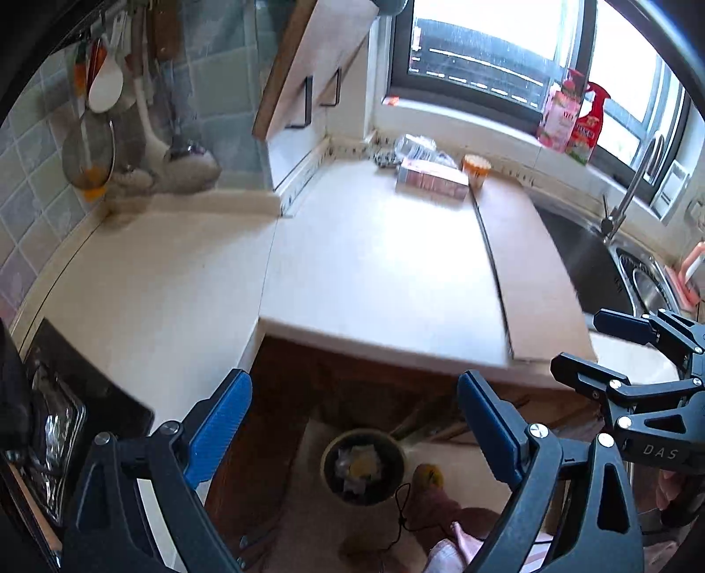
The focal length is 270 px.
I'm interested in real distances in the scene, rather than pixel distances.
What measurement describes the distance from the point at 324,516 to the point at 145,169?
1.052 m

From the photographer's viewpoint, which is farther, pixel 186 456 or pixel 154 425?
pixel 154 425

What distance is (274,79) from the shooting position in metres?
0.212

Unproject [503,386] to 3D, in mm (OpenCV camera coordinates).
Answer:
(200, 115, 304)

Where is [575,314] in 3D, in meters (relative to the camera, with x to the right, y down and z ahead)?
(0.339, 0.023, 0.308)

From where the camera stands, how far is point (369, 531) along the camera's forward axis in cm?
66.4

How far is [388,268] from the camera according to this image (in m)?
0.353

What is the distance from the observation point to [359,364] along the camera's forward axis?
1.211 feet

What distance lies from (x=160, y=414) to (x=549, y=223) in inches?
33.81

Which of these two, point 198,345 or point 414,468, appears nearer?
point 198,345

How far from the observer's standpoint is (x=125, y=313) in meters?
0.294

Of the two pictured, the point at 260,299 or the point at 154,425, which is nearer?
the point at 154,425

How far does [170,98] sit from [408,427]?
2.771 feet

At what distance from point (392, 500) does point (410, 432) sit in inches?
14.11

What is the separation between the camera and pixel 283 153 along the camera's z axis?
0.379 metres

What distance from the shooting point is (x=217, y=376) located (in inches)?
10.12

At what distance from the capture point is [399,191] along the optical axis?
47.1 centimetres

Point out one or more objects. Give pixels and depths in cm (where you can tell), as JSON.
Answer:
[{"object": "stove", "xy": [52, 414]}, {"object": "round trash bin", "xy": [364, 467], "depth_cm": 78.0}, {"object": "carton", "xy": [432, 179], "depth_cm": 45.9}, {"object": "white counter", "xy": [375, 265], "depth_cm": 35.6}]
